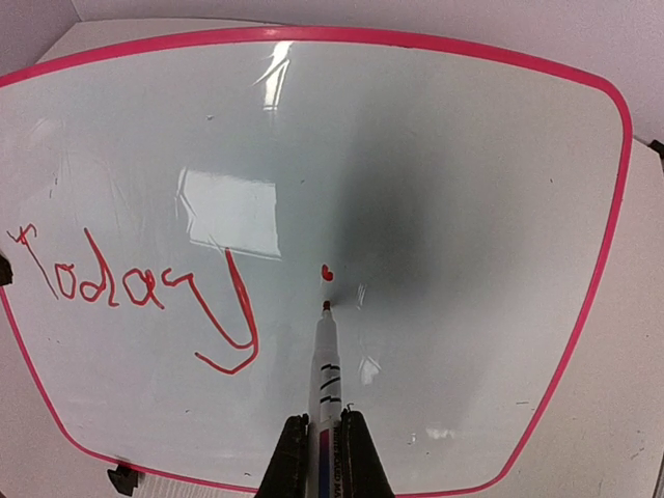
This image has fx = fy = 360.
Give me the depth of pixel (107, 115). 13.3 centimetres
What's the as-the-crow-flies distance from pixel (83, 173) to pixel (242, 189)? 8.3 centimetres
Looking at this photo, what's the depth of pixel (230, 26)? 47.0 centimetres
